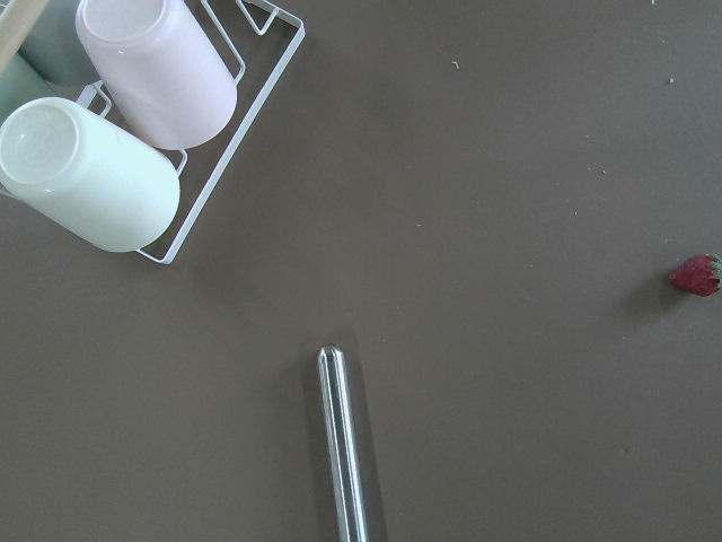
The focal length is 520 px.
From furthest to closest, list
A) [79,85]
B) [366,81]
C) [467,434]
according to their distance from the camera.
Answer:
[366,81]
[467,434]
[79,85]

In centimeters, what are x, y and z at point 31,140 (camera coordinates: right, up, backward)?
(-17.1, 6.9, -27.0)

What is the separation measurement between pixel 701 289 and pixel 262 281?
0.34 meters

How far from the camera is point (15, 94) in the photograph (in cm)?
31.8

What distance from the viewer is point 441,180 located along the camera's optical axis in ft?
1.40

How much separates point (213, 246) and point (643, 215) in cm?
34.7

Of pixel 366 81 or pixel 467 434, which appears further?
pixel 366 81

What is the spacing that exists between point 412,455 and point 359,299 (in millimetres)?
128

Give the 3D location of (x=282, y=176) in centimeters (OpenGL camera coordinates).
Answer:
(-6.5, 8.0, -43.1)

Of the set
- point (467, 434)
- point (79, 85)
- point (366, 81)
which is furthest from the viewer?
point (366, 81)

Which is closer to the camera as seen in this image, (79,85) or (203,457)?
(79,85)

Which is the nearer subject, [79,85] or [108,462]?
[79,85]

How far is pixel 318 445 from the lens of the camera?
0.41 m

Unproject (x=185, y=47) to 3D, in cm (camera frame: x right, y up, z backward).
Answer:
(-9.8, 12.5, -29.1)

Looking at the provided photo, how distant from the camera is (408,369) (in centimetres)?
41.3

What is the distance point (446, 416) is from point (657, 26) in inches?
14.41

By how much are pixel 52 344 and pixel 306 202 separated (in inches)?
9.23

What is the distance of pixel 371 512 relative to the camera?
403mm

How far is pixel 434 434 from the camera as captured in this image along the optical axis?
16.05 inches

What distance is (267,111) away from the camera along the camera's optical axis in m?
0.44

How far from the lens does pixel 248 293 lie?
1.386ft

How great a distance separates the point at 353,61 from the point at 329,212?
0.13 m

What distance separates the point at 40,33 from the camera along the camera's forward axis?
1.007ft
